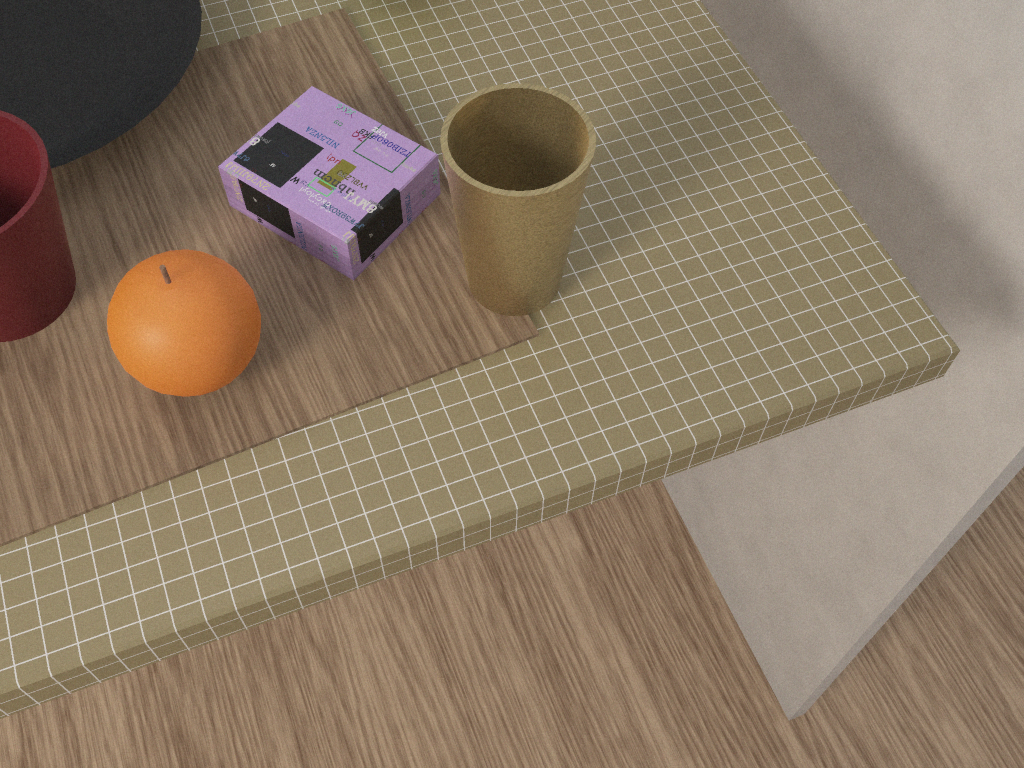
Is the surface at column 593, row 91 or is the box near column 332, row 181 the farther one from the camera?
the surface at column 593, row 91

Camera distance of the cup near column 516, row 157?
506 mm

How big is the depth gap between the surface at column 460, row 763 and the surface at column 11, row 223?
721 mm

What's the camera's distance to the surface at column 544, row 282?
509 mm

